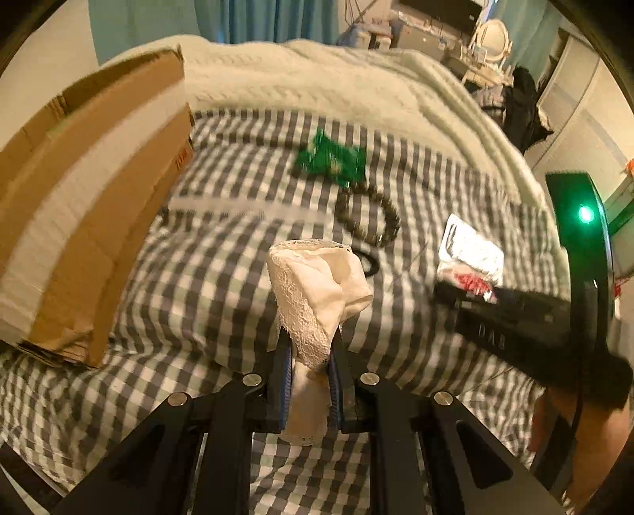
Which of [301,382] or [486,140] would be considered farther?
[486,140]

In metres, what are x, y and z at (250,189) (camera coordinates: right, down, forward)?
(-0.058, -0.083, 0.235)

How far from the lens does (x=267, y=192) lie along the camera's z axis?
239 millimetres

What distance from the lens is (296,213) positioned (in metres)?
0.23

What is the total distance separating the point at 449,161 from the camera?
27.5cm

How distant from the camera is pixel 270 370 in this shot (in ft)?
0.28

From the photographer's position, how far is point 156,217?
0.704 ft

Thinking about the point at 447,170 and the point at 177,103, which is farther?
the point at 447,170

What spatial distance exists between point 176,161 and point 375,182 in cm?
23.0

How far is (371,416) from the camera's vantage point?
67 mm

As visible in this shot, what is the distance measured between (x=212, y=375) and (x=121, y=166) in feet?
0.54

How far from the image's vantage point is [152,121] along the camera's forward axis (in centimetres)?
14.3

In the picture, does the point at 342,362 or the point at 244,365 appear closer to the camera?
the point at 342,362

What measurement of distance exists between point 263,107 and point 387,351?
326 mm

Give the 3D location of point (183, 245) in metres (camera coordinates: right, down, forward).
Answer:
(-0.100, -0.021, 0.179)

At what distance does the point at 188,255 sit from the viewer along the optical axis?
17.0cm

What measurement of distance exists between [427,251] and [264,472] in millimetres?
247

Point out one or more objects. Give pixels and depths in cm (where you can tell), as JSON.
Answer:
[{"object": "bed", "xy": [222, 254], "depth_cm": 17.3}, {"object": "box", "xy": [91, 222]}, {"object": "green packet", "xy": [331, 159], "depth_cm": 24.9}]
